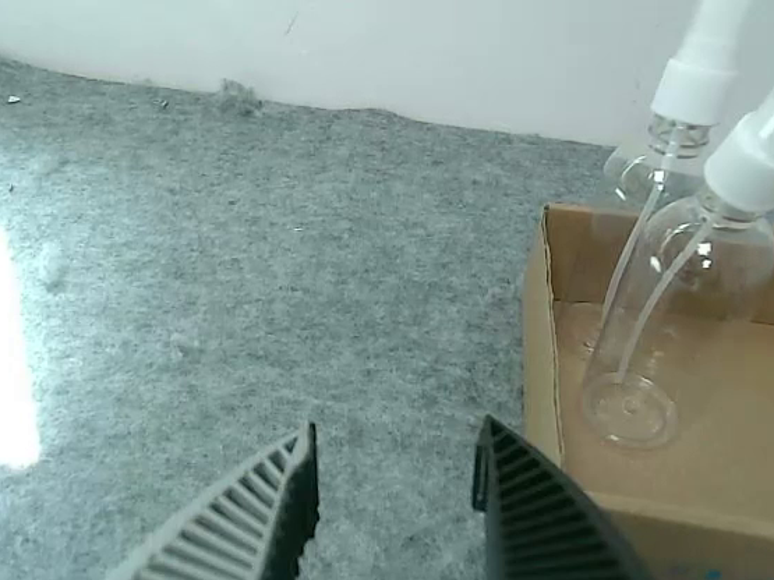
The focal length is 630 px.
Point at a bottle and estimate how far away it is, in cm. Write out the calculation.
Position in the image: (696, 278)
Opposite edges: (659, 213), (772, 270)
Size in the image = sqrt((772 - 659)**2 + (270 - 213)**2) = 127 px
True size ~ 3.9 cm
Depth = focal length * true size / size in the image = 630 * 3.9 / 127 = 19.3 cm
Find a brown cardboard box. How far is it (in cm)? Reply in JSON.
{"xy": [757, 543], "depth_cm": 16.6}
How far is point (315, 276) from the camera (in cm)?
32.0
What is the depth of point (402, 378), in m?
0.27
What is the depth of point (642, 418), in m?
0.26
